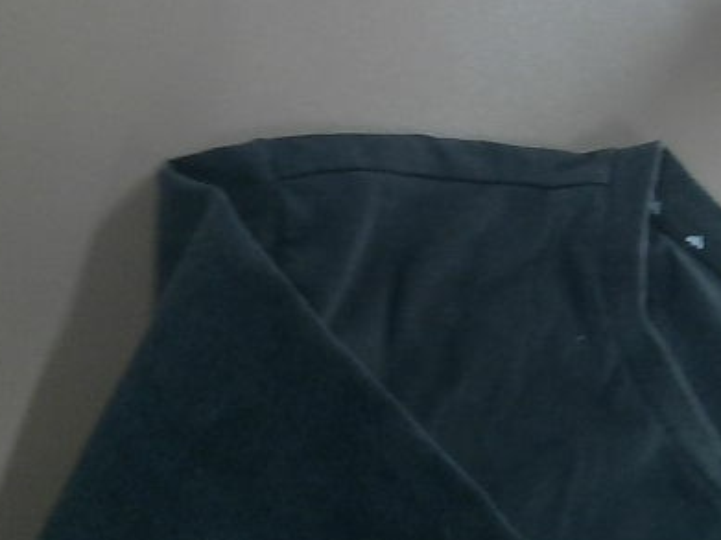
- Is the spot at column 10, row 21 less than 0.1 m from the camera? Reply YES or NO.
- NO
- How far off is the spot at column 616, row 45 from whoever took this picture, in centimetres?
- Around 31.7 cm
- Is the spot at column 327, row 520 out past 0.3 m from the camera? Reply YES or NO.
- NO
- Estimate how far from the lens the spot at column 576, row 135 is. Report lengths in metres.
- Around 0.301 m
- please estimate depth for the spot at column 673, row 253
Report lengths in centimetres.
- Around 29.8 cm
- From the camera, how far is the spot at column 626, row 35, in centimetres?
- Around 32.0 cm
